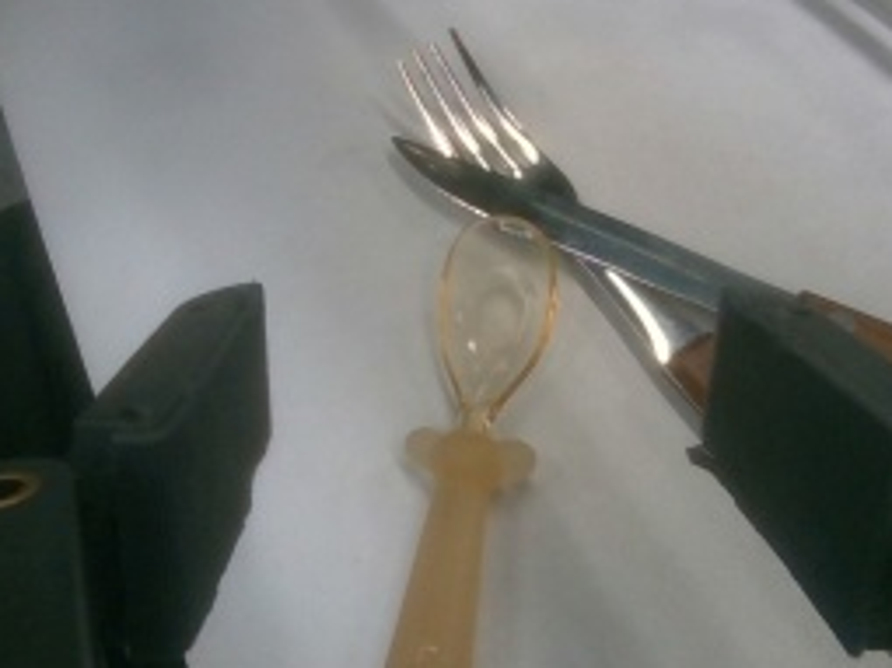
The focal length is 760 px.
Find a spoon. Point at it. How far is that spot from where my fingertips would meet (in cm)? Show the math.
Where the fingertips would meet: at (479, 327), depth ≈ 11.2 cm
Spoon: at (498, 278), depth ≈ 18.9 cm
Ahead = object depth - fingertip depth = 18.9 - 11.2 = 7.7 cm
Right of the fingertips ≈ 1.1 cm
Down from the fingertips ≈ -0.8 cm
Total distance = √(ahead² + right² + down²) = √(7.7² + 1.1² + (-0.8)²) = 7.8 cm
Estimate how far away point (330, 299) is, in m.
0.192
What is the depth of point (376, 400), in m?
0.177
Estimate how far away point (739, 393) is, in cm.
9.2
